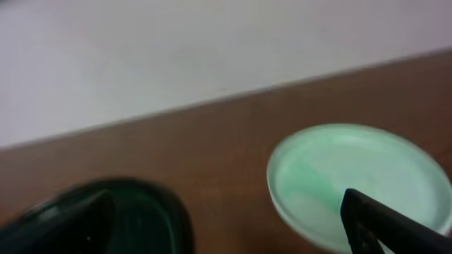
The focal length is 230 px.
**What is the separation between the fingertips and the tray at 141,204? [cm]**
My estimate: 29.3cm.

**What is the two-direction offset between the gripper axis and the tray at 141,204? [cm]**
Move the gripper 12.6cm to the left and 18.2cm down.

